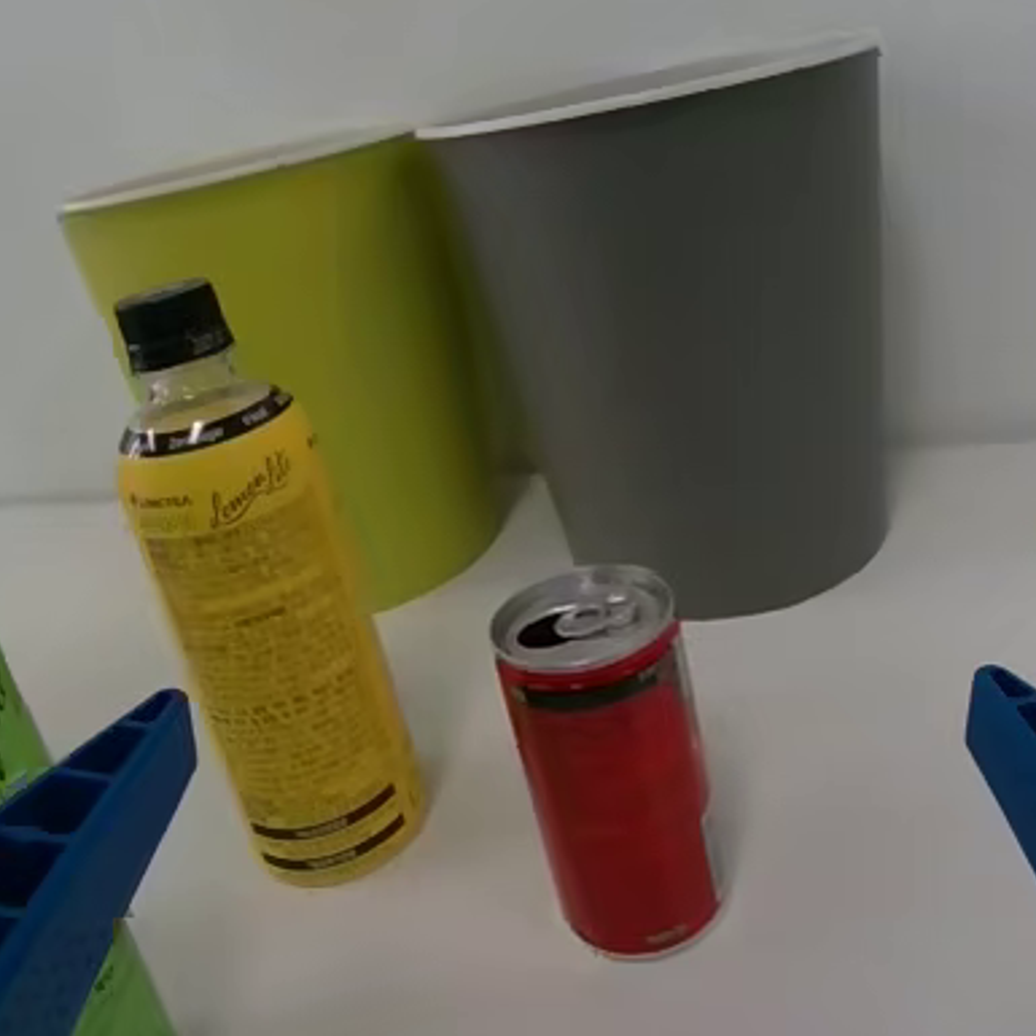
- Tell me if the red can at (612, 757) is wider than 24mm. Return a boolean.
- true
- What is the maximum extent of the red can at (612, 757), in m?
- Tip to tip, the red can at (612, 757) measures about 0.11m.
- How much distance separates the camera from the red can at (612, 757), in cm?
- The red can at (612, 757) sits 28cm from the camera.
